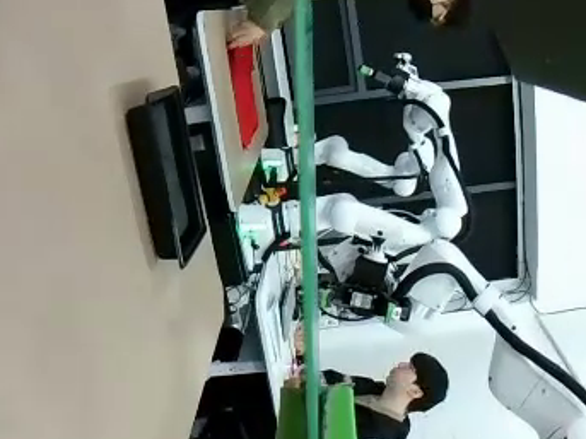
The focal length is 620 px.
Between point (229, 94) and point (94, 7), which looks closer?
point (94, 7)

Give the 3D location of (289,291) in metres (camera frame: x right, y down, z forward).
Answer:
(-0.015, 0.305, 2.631)

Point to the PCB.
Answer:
(304,180)

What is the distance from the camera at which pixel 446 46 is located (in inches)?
177.79

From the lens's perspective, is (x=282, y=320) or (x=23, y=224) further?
(x=282, y=320)

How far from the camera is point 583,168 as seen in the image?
4447 mm

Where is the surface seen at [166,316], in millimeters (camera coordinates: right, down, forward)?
(-140, 106, 668)

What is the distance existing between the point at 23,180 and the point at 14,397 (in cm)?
14.3

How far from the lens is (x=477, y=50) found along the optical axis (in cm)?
450.7

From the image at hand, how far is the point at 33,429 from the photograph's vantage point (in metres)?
0.35

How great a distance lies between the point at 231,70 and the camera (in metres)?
2.01

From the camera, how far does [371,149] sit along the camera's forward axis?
4.81 meters

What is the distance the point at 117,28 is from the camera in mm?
612

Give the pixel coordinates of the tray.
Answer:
[169,169]

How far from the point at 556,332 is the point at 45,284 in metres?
4.78

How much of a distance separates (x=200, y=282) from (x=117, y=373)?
1.120 ft

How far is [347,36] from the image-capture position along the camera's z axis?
177.90 inches

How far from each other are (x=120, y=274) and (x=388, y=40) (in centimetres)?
431.1

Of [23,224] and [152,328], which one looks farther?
[152,328]
